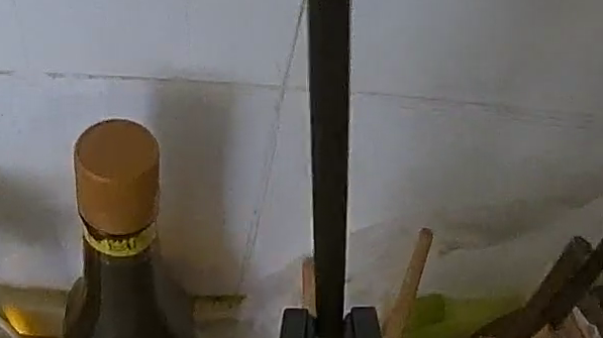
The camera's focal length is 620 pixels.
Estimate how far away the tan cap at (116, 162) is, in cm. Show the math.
True size ≈ 4.4 cm
Endpoints: (116, 119), (116, 234)
Apparent size = 234 - 119 = 115 px
Distance = focal length * true size / apparent size = 620 * 4.4 / 115 = 23.7 cm
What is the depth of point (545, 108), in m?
0.297
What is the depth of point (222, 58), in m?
0.253
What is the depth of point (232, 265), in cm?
36.6
